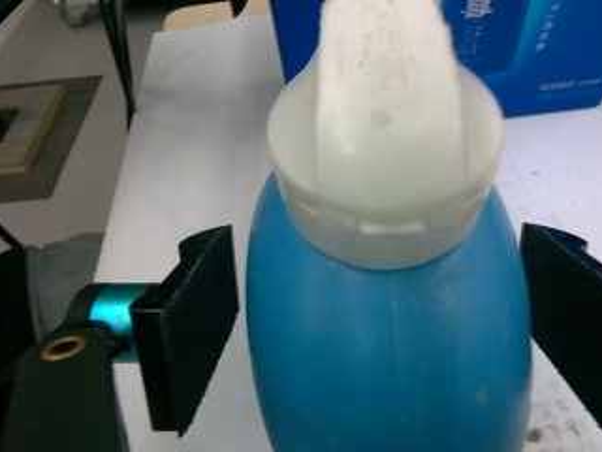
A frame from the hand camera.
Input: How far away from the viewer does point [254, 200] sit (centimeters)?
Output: Its depth is about 30.0cm.
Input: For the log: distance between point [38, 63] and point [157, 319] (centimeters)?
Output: That's roughly 212.8cm.
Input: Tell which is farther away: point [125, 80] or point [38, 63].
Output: Point [38, 63], I'd say.
